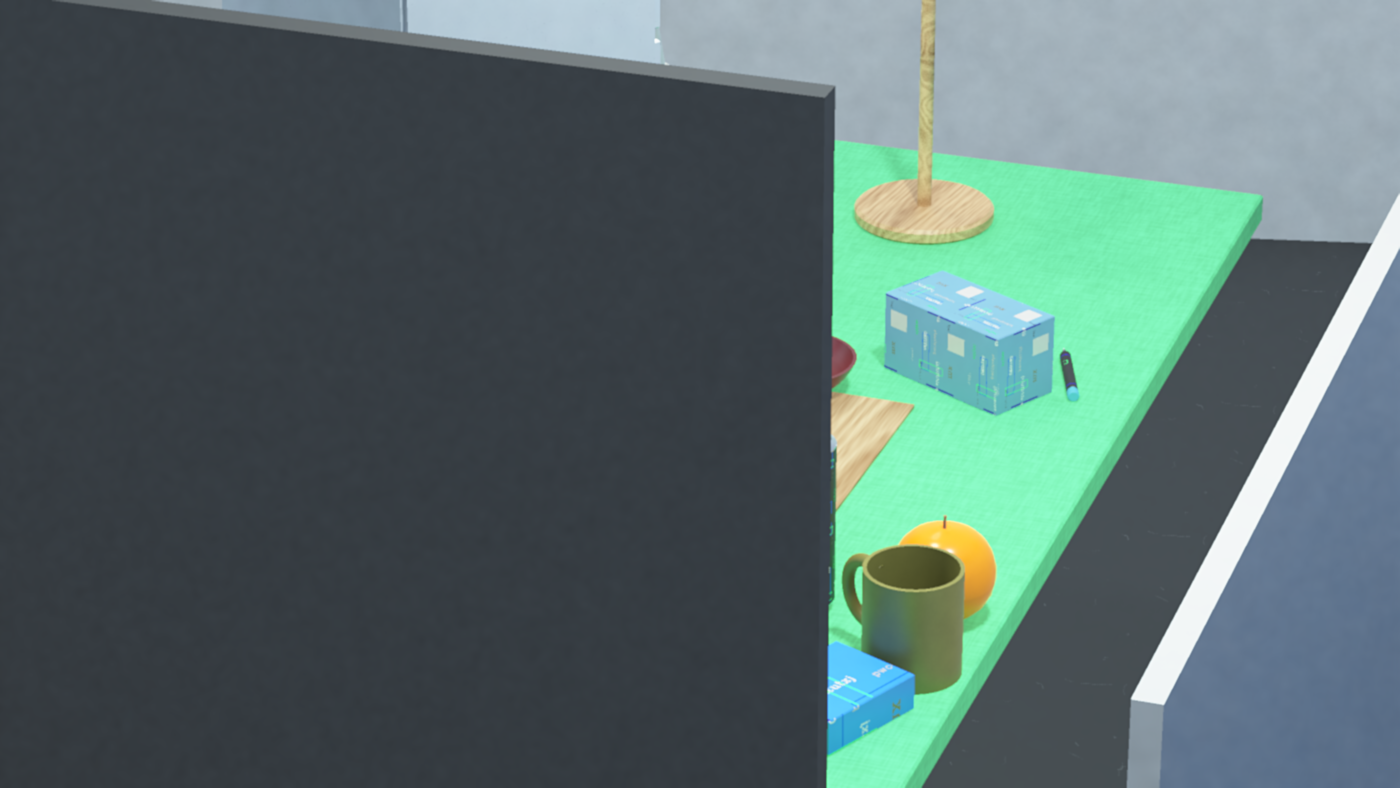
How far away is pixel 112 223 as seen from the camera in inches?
101.70

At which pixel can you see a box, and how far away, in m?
[969, 342], 3.343 m

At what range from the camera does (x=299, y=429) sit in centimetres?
259.9

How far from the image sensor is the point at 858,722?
2.872m

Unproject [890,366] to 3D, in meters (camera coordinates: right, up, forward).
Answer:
(0.157, 0.023, 3.424)

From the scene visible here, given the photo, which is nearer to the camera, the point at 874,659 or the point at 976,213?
the point at 874,659

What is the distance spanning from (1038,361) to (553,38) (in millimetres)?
677

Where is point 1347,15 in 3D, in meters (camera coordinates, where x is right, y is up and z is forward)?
(0.838, 0.490, 5.373)

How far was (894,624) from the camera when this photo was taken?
291.5 cm

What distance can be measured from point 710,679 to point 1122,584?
2.115 metres

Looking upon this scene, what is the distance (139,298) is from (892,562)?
637mm

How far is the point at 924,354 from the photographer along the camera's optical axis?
338.8 cm

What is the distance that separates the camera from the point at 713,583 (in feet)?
8.336

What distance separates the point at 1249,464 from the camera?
4906 millimetres

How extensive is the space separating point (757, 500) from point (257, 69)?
0.398m

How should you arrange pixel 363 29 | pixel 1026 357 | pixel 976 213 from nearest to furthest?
1. pixel 363 29
2. pixel 1026 357
3. pixel 976 213

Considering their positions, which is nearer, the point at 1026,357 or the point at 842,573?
the point at 842,573

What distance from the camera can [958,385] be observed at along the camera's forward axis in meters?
3.368
